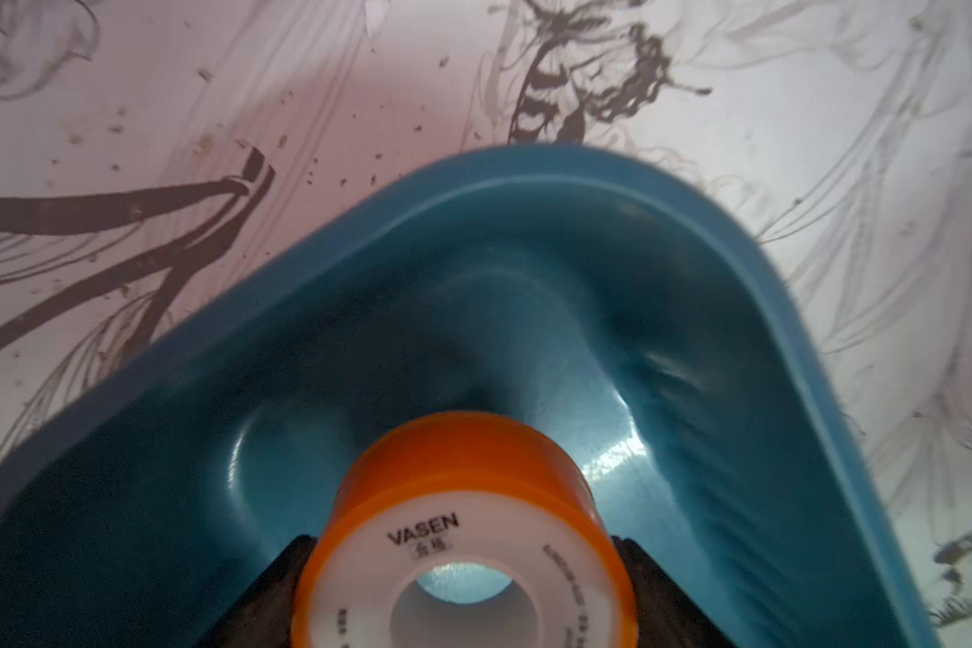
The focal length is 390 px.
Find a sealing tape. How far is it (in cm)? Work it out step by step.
Location: (463, 489)
Edge pixels: (312, 553), (617, 553)
Size in the image = 617 - 312 = 305 px
Physical size ≈ 5.5 cm
Depth = focal length × physical size / size in the image = 390 × 5.5 / 305 = 7.0 cm
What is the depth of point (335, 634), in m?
0.07
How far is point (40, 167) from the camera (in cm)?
11.2
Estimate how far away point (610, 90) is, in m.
0.12
